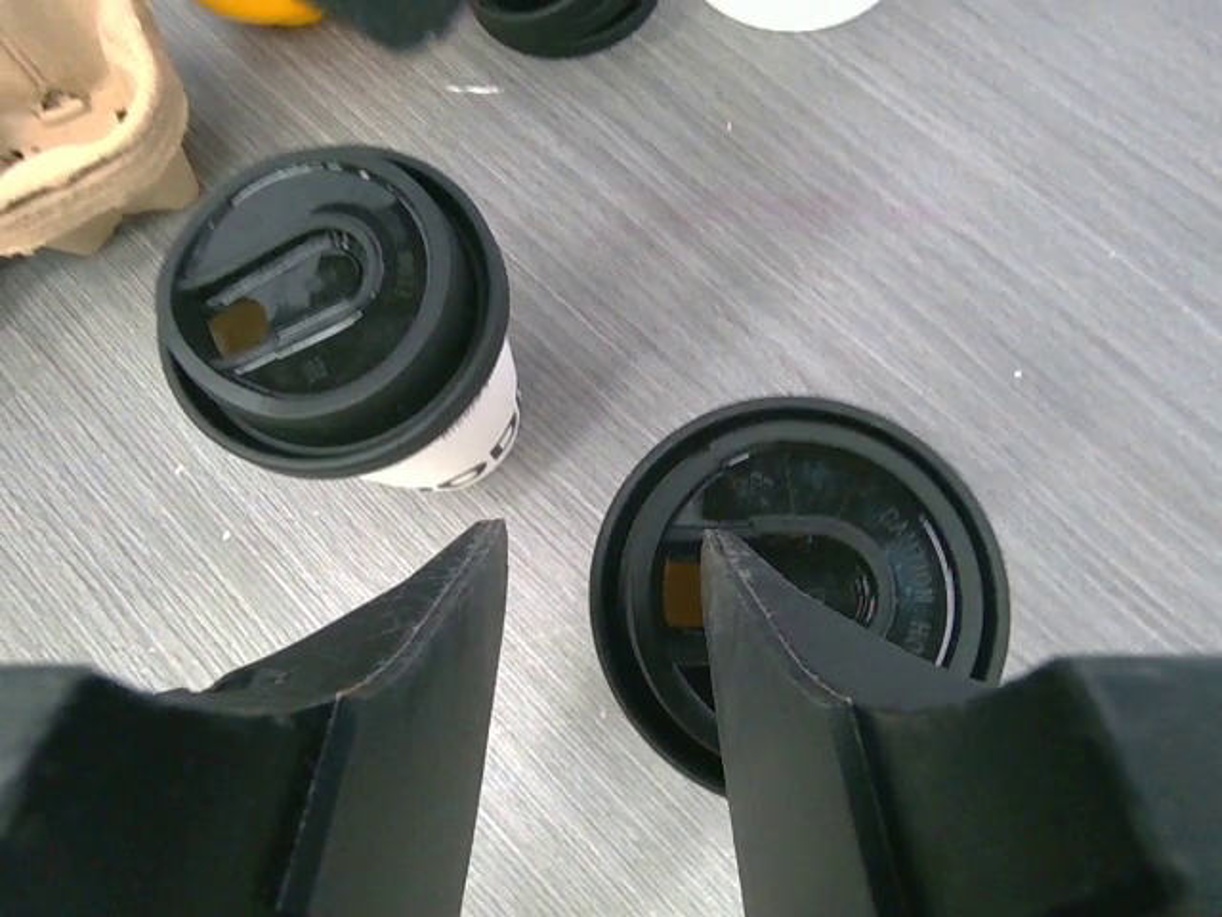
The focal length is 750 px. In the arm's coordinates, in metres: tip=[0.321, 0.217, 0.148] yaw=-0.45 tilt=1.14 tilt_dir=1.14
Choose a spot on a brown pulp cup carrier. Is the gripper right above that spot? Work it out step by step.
Brown pulp cup carrier: pixel (90, 86)
Spot straight below the gripper: (603, 556)
Error right in the picture: about -0.222 m
Error up in the picture: about 0.209 m
Picture right, in the arm's axes = (cos(yaw), sin(yaw)) = (cos(-0.45), sin(-0.45)) = (0.900, -0.435)
Picture up, in the arm's axes = (-sin(yaw), cos(yaw)) = (0.435, 0.900)
Move = error right * picture right + error up * picture up = -0.222 * (0.900, -0.435) + 0.209 * (0.435, 0.900) = (-0.109, 0.285) m
New position = tip + move = (0.321, 0.217) + (-0.109, 0.285) = (0.212, 0.502) m
Distance to move = sqrt((-0.109)^2 + 0.285^2) = 0.305 m
Lined up (within 0.02 m)? 0.305 >= 0.02, so no
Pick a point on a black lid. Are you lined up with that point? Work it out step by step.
Black lid: pixel (319, 310)
Spot straight below the gripper: (603, 556)
Error right in the picture: about -0.067 m
Error up in the picture: about 0.058 m
Picture right, in the arm's axes = (cos(yaw), sin(yaw)) = (cos(-0.45), sin(-0.45)) = (0.900, -0.435)
Picture up, in the arm's axes = (-sin(yaw), cos(yaw)) = (0.435, 0.900)
Move = error right * picture right + error up * picture up = -0.067 * (0.900, -0.435) + 0.058 * (0.435, 0.900) = (-0.035, 0.081) m
New position = tip + move = (0.321, 0.217) + (-0.035, 0.081) = (0.286, 0.298) m
Distance to move = sqrt((-0.035)^2 + 0.081^2) = 0.088 m
Lined up (within 0.02 m)? 0.088 >= 0.02, so no
